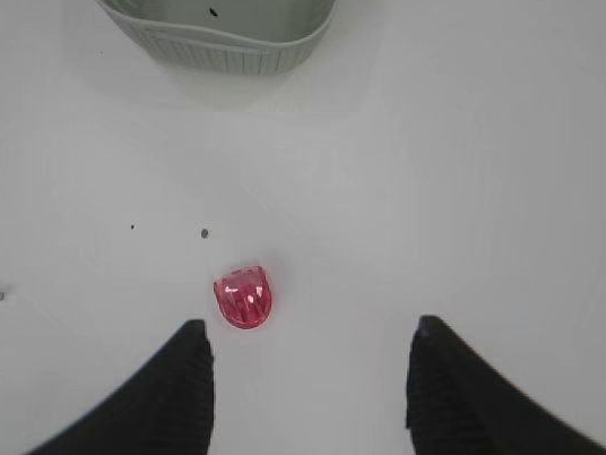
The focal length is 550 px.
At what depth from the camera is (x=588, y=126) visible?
42.7 centimetres

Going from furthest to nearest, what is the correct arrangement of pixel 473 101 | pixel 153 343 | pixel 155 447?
pixel 473 101 → pixel 153 343 → pixel 155 447

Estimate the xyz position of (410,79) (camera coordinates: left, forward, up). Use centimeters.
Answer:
(-8.2, 42.0, 11.2)

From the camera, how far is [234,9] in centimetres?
41.2

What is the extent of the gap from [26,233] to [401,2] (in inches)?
12.65

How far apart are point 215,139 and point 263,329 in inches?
5.57

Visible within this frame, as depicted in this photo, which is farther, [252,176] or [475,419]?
[252,176]

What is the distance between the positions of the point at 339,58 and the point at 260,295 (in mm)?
187

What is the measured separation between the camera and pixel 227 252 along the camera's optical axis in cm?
39.9

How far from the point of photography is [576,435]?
0.08m

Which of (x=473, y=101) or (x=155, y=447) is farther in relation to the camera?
(x=473, y=101)

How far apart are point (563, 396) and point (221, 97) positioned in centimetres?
33.4

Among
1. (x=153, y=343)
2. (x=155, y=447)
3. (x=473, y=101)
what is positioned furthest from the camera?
(x=473, y=101)

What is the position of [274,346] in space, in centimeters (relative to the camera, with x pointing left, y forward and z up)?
(2.0, 39.6, -8.5)

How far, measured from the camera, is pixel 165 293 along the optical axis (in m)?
0.39

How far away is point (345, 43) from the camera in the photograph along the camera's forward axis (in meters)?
0.42

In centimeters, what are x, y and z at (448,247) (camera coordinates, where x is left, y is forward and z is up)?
(-10.8, 41.2, -1.5)

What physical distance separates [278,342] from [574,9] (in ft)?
1.13

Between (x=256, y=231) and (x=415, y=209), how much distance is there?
11.9 cm

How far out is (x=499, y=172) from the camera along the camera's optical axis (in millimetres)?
419

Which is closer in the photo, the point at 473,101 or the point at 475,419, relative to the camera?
the point at 475,419

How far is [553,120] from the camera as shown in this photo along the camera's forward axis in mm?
426

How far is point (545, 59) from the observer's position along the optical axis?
42.8cm
